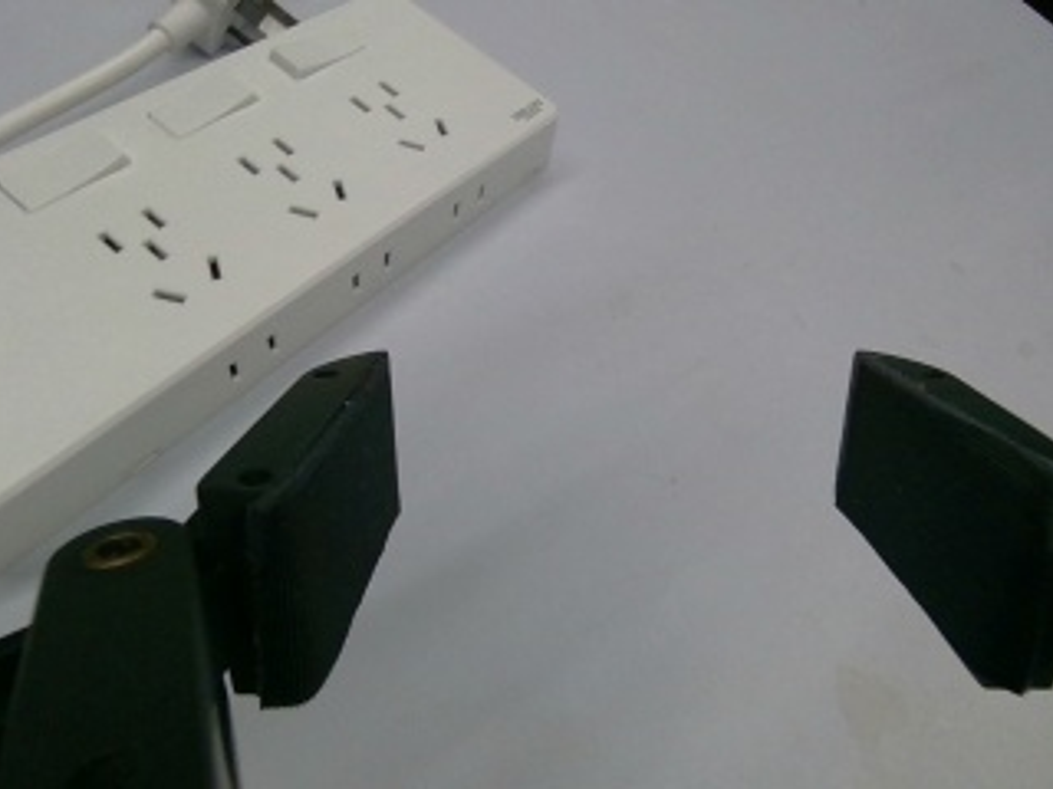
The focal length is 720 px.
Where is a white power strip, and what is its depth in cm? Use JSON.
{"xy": [110, 271], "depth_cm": 18.0}
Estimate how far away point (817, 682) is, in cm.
19.4
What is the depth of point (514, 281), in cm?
23.5
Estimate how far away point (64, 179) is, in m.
0.190
